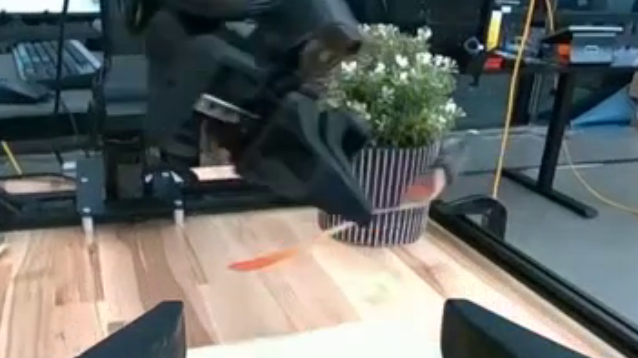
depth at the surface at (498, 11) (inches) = 121.5
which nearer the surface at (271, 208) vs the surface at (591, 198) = surface at (271, 208)
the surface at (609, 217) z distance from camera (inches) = 150.9
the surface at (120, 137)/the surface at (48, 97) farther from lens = surface at (48, 97)
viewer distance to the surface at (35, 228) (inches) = 27.9
